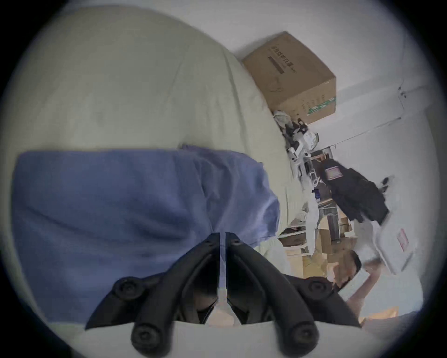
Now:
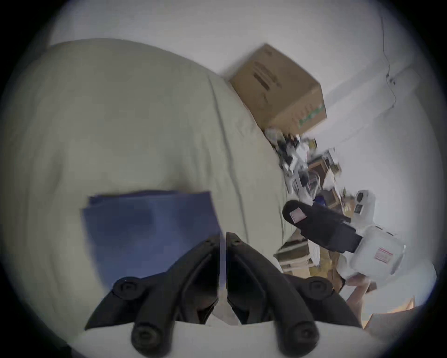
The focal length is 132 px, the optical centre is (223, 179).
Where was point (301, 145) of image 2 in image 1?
[308, 132]
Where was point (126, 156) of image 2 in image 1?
[134, 95]
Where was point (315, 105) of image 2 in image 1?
[327, 98]
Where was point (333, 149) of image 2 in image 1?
[334, 147]
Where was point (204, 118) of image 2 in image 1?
[219, 83]
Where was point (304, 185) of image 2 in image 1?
[307, 172]
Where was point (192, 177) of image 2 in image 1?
[205, 131]
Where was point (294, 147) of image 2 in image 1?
[301, 132]
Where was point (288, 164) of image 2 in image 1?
[294, 149]
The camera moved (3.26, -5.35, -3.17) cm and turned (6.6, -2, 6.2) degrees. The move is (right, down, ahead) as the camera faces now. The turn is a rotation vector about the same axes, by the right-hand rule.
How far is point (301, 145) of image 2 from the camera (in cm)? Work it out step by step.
Match in image 1: (308, 132)
Lens distortion: too large to triangulate
Estimated depth ≈ 73.6 cm
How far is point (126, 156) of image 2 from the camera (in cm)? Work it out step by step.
Match in image 1: (134, 95)
Lens distortion: too large to triangulate
Estimated depth ≈ 19.4 cm
